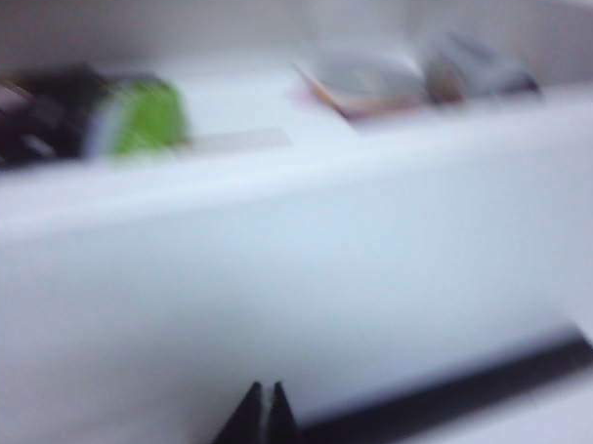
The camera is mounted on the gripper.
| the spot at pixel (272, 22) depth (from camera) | 0.488 metres |
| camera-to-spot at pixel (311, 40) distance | 0.513 metres |
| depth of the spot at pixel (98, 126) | 0.285 metres |
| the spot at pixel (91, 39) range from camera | 0.440 metres |
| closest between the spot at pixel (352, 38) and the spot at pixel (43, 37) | the spot at pixel (43, 37) |
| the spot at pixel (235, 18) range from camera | 0.473 metres |
